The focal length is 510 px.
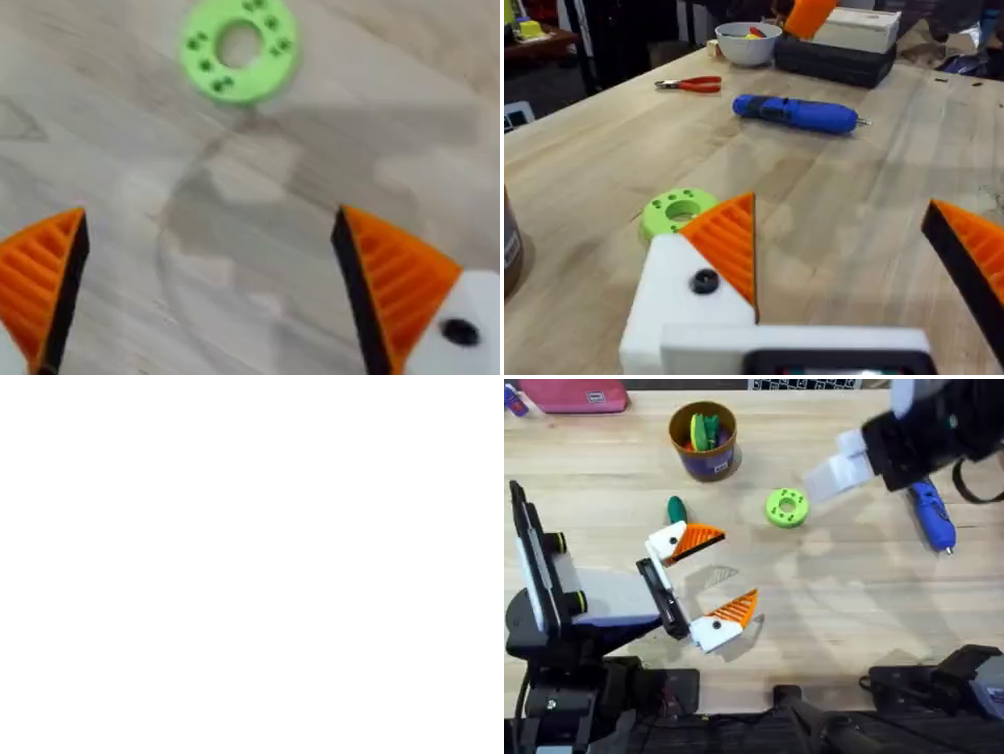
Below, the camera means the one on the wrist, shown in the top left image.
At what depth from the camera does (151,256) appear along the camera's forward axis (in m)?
0.423

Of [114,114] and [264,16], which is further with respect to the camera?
[114,114]

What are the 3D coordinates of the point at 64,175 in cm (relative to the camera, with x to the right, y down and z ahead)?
(-15.7, -1.0, 41.7)

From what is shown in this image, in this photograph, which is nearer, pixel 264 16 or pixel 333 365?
pixel 264 16

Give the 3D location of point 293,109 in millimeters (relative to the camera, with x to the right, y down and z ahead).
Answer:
(34, -63, 411)

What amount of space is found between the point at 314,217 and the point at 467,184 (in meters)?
0.120

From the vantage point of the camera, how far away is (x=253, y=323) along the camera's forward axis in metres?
0.428

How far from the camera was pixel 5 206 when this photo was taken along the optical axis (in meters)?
0.420

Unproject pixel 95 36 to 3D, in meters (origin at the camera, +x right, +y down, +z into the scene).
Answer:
(-0.126, -0.123, 0.406)

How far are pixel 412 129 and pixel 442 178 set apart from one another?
45 millimetres

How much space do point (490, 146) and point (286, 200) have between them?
16.2cm

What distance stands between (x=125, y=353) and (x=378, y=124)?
0.286m

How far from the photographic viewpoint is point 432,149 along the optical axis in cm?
41.3

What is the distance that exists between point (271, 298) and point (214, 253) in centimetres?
6.0

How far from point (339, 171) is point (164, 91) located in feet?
0.508

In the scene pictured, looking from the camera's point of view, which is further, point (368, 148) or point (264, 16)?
point (368, 148)

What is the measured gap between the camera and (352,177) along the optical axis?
0.415 m

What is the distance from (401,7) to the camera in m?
0.404

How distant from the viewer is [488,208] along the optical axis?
41.7 centimetres

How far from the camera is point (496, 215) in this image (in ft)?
1.368

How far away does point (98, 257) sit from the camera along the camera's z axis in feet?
1.391
